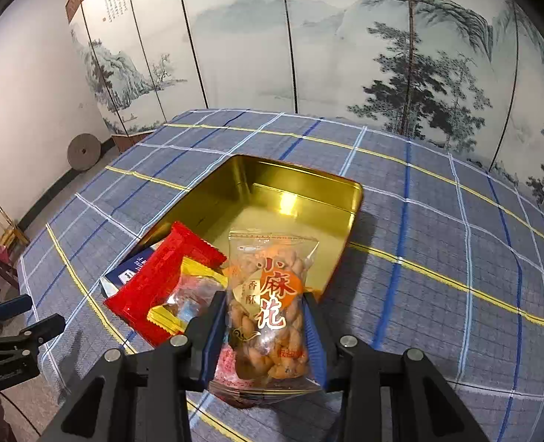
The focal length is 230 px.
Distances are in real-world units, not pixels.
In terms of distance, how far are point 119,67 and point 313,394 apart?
1.93 metres

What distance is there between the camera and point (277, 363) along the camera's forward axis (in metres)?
0.09

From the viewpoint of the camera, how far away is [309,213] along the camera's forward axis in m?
0.27

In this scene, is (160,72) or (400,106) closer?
(400,106)

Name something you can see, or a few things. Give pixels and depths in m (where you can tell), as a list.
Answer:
- painted folding screen (341, 55): 0.691 m
- blue packet (133, 267)
- red packet (159, 281): 0.156 m

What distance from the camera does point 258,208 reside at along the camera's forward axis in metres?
0.29

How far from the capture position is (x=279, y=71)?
86.8 cm

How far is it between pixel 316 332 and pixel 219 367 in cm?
5.1

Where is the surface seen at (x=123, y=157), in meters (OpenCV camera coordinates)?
(-0.377, -0.171, 0.480)

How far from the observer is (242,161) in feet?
0.97

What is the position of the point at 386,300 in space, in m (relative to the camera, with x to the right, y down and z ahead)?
(0.110, 0.073, 0.187)

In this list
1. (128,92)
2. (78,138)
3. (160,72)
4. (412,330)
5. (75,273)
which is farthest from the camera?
(78,138)

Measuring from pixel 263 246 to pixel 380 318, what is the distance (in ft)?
0.44

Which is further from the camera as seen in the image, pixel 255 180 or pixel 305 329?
pixel 255 180

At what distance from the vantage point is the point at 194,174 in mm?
365

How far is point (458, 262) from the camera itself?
0.20 metres

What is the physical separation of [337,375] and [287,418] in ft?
0.39

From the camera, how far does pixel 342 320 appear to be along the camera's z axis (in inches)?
7.09
